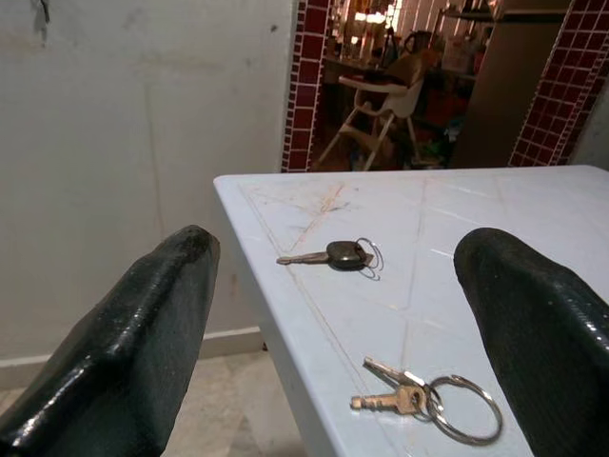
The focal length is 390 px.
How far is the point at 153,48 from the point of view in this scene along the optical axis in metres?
0.75

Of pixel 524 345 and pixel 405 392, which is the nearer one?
pixel 524 345

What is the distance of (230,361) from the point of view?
109.3 centimetres

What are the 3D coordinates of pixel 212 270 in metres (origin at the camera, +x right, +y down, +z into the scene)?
(-0.023, 0.013, 0.096)

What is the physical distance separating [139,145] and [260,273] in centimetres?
63.0

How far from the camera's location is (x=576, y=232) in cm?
46.9

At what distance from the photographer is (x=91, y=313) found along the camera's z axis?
0.06 meters

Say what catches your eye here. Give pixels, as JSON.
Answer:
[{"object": "steel ring", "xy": [428, 396]}]

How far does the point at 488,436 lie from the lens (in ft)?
0.67

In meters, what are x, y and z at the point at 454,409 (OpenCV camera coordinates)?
(0.085, 0.107, 0.216)

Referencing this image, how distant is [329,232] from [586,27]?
3.942ft

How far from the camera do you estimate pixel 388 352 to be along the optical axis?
249mm

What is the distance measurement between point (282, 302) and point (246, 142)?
657 mm

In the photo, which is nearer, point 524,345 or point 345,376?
point 524,345

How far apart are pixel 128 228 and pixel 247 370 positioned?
51.1 centimetres

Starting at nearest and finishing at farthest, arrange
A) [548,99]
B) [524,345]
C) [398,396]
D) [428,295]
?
[524,345] → [398,396] → [428,295] → [548,99]

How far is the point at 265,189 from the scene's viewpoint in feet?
1.52

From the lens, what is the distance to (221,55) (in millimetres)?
796
